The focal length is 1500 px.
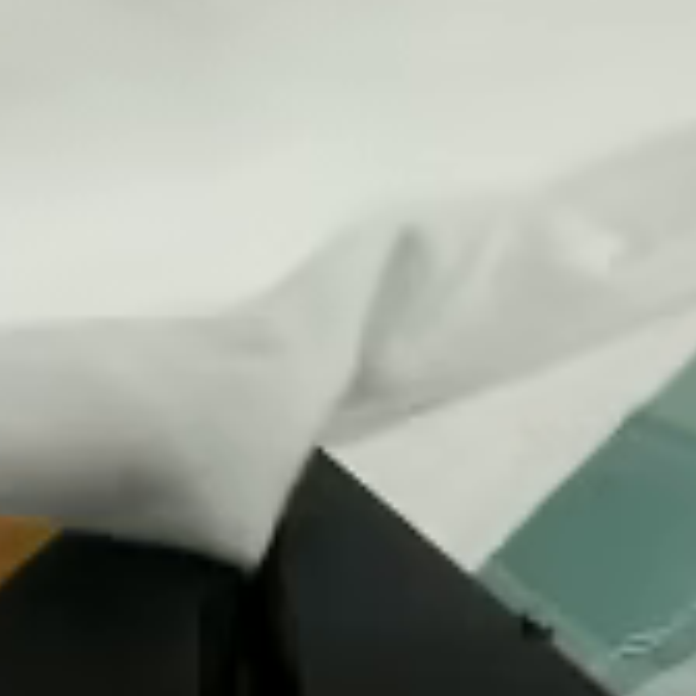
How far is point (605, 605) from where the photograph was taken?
0.386 meters

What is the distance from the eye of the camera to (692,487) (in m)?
0.387

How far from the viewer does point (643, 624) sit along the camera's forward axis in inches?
16.01

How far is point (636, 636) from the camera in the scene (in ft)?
1.337
